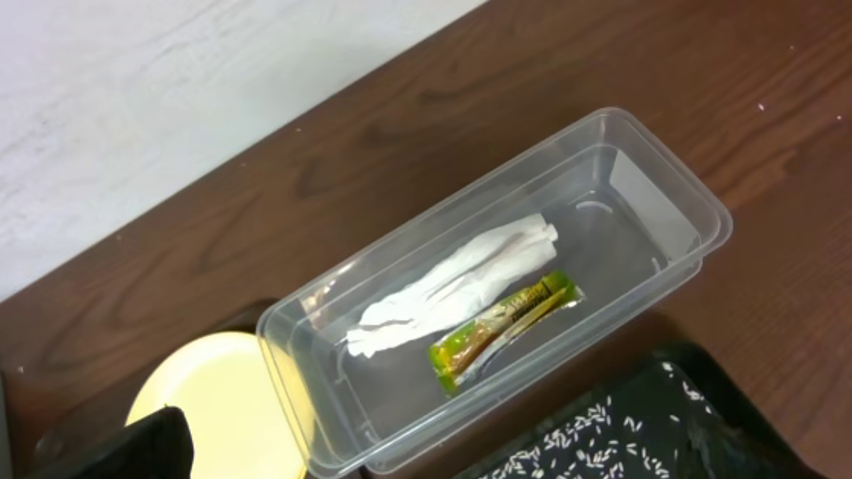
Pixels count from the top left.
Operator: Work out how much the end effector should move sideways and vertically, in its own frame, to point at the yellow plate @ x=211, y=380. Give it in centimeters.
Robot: 20.9 centimeters left and 21.7 centimeters down
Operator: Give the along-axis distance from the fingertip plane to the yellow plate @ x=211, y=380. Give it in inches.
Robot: 12.2 inches
